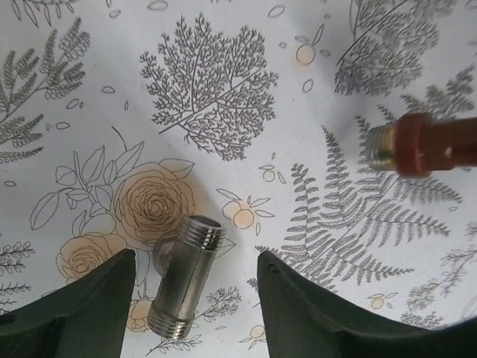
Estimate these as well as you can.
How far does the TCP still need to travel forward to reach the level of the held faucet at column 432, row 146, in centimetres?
2.0 centimetres
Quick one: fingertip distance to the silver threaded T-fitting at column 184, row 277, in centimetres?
1.4 centimetres
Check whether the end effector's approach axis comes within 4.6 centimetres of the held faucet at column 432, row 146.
no
